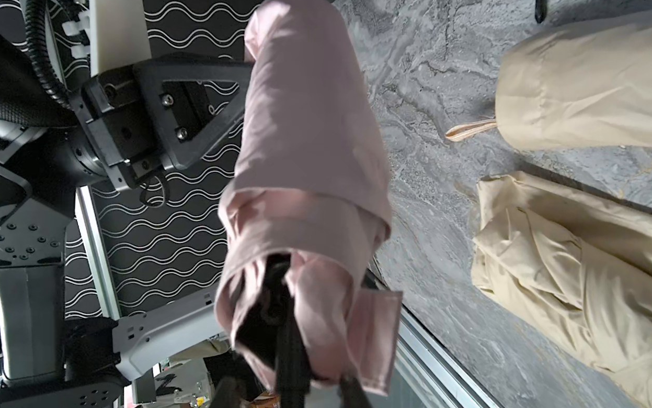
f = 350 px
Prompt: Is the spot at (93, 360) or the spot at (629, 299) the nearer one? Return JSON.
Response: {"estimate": "spot at (629, 299)"}

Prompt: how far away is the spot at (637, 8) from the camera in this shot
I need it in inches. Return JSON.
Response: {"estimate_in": 8.5}

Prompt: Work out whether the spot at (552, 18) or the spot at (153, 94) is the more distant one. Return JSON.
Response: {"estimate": "spot at (552, 18)"}

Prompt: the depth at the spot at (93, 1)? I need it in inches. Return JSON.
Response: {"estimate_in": 7.9}

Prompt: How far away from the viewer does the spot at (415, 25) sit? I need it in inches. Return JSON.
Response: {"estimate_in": 14.2}

